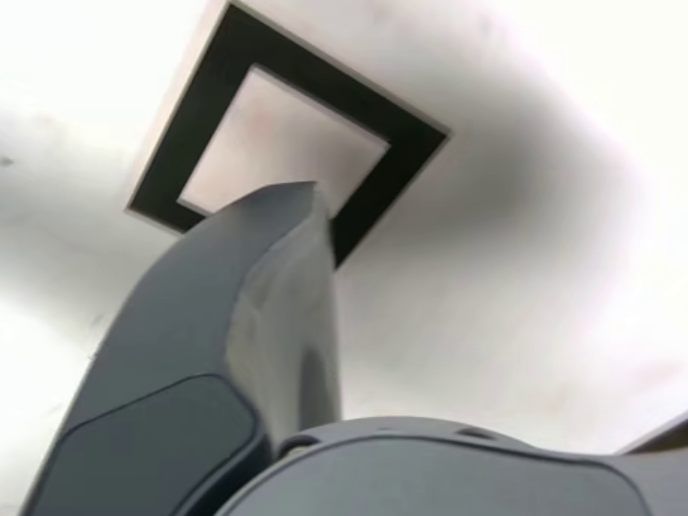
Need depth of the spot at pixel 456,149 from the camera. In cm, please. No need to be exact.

23 centimetres.

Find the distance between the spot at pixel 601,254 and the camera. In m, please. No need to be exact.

0.27 metres.

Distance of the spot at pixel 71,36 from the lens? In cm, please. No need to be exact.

21 centimetres.

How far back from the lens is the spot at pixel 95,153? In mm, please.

237 millimetres.

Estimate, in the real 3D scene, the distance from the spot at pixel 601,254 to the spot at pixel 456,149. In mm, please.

89 millimetres.

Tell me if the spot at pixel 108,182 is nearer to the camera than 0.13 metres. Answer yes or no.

No.

